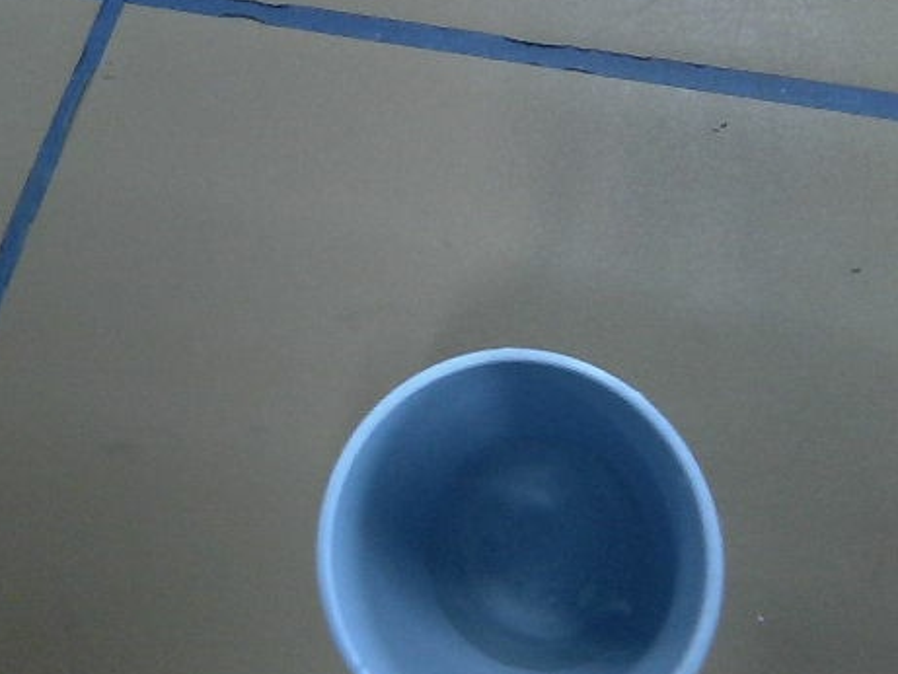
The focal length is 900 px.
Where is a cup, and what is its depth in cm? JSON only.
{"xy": [521, 540], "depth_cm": 26.7}
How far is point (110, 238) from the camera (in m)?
0.327
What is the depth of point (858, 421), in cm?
27.4
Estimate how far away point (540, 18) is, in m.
0.330
